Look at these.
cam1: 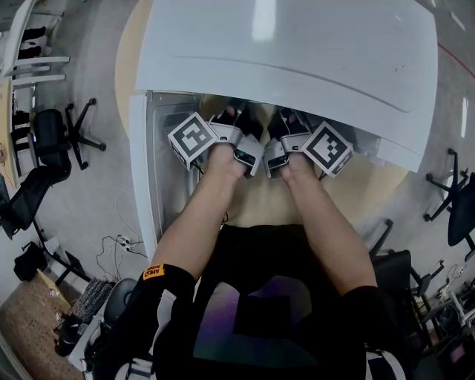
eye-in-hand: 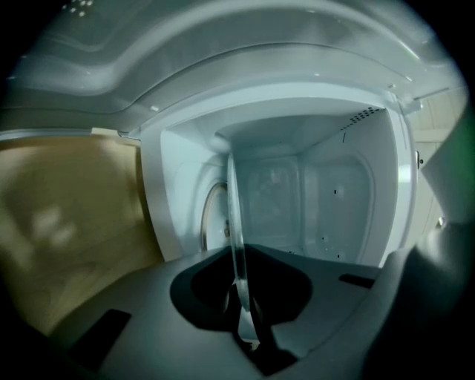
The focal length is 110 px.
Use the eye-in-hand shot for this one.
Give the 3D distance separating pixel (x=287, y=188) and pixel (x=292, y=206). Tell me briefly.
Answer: Best guess: 54 millimeters.
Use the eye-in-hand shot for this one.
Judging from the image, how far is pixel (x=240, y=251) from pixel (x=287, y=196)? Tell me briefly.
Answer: Close to 246 millimeters.
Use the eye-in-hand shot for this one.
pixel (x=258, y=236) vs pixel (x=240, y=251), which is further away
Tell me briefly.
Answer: It would be pixel (x=258, y=236).
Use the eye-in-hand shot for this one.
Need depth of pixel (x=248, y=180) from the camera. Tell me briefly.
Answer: Roughly 305 millimeters.
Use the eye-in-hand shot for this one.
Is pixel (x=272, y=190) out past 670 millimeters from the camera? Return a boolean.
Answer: False
